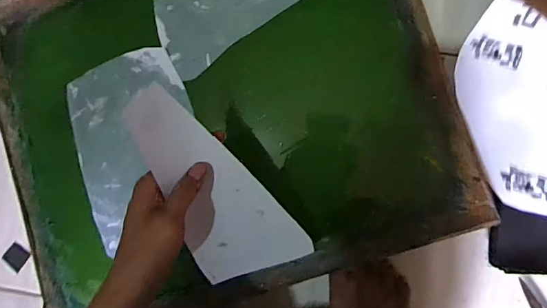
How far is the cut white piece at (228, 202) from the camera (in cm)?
41.7
